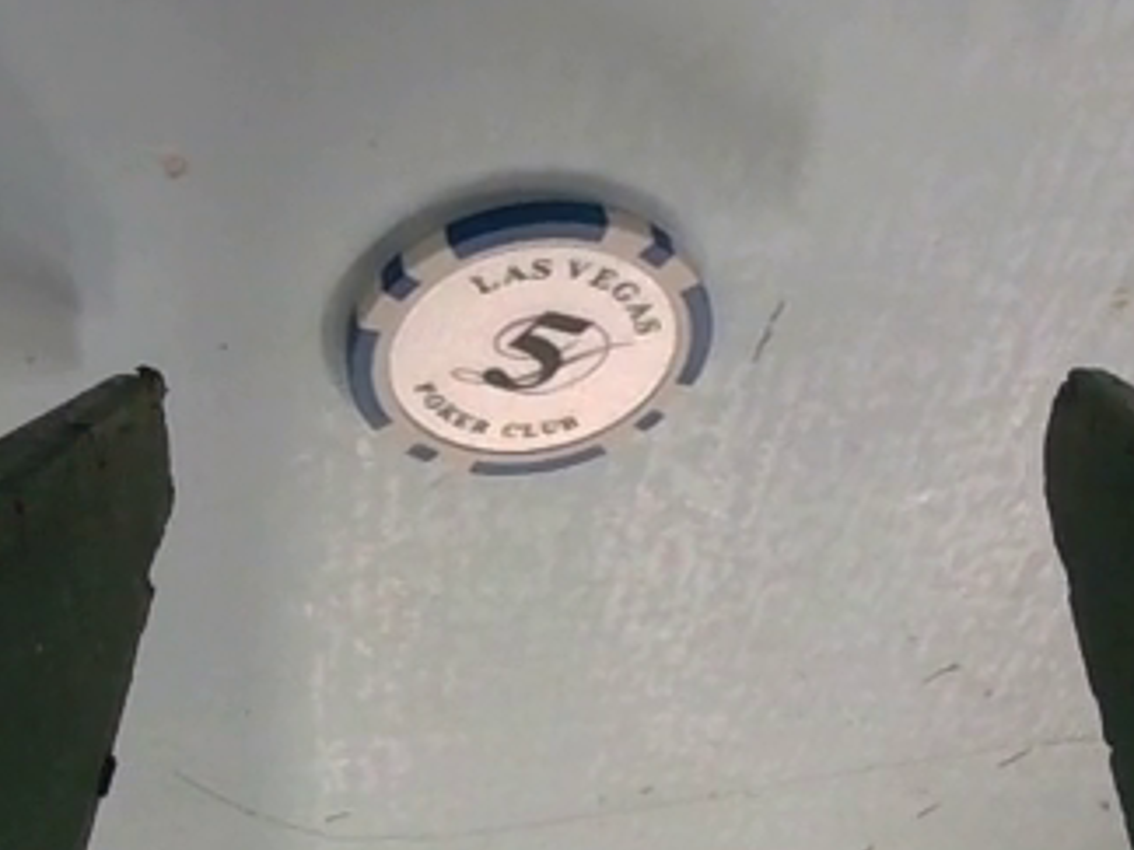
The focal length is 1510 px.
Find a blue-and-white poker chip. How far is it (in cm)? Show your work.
Location: (526, 323)
Edges: (365, 417), (685, 257)
Size in pixels = √((685 − 365)² + (417 − 257)²) = 358 px
Physical size ≈ 4.0 cm
Distance = focal length × physical size ÷ size in pixels = 1510 × 4.0 ÷ 358 = 16.9 cm
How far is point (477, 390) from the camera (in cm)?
16.9
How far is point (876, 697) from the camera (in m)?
0.235
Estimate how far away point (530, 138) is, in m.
0.148
